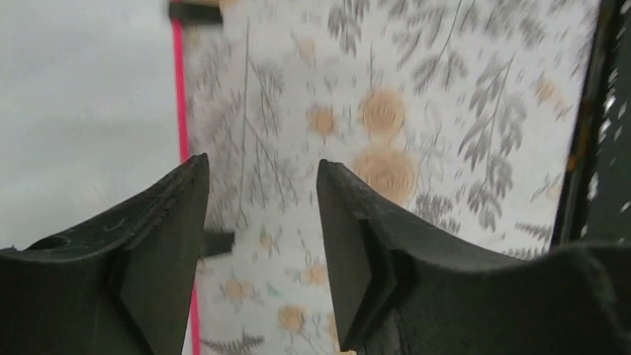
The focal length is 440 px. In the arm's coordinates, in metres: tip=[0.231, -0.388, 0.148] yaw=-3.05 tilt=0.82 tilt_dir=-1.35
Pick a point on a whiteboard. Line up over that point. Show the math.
Whiteboard: at (10, 114)
Where the gripper would land: (292, 132)
Gap right in the image ≈ -0.179 m
Gap up in the image ≈ 0.010 m
Image right, in the arm's axes = (cos(yaw), sin(yaw)) = (cos(-3.05), sin(-3.05)) = (-0.996, -0.091)
Image up, in the arm's axes = (-sin(yaw), cos(yaw)) = (0.091, -0.996)
Move = gap right × image right + gap up × image up = -0.179 × (-0.996, -0.091) + 0.010 × (0.091, -0.996) = (0.179, 0.006) m
New position = tip + move = (0.231, -0.388) + (0.179, 0.006) = (0.410, -0.382) m
Distance to move = √(0.179² + 0.006²) = 0.179 m
Lined up to begin with (within 0.02 m)? 0.179 ≥ 0.02, so no
